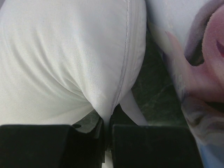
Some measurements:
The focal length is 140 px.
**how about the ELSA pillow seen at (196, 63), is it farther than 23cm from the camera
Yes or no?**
No

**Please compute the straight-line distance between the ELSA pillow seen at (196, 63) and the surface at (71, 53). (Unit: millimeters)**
114mm

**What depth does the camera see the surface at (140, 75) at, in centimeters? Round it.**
About 31cm.

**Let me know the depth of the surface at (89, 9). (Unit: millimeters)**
Around 144mm.

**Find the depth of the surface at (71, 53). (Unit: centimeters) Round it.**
Roughly 14cm from the viewpoint.

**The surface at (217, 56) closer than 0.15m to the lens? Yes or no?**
Yes

